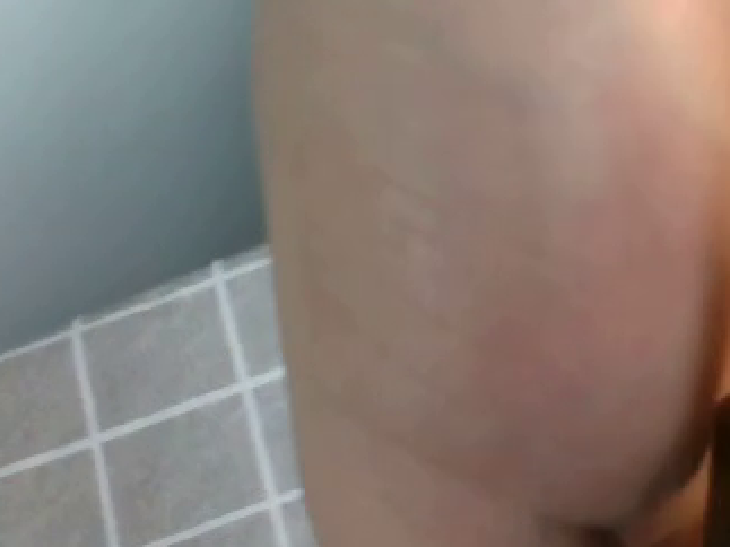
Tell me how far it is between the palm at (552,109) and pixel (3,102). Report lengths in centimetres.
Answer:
37.3 cm or so.
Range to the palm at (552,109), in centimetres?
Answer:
It's 9.8 cm away.
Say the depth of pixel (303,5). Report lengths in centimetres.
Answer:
Maybe 10.9 cm.
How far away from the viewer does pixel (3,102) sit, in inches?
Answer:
I'd say 17.6 in.
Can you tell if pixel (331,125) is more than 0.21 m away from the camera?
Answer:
no
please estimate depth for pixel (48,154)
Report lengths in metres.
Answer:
Looks like 0.469 m.
